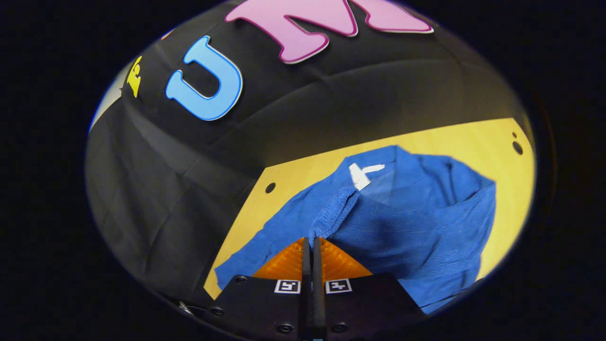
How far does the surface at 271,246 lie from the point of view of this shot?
Maybe 334 millimeters.
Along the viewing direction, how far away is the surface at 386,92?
The surface at 386,92 sits about 264 millimeters away.
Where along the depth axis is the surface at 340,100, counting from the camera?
About 324 millimeters from the camera.
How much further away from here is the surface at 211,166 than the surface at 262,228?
Around 298 millimeters, I think.
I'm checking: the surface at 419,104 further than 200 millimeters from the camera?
yes
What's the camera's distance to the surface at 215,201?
Maybe 781 millimeters.
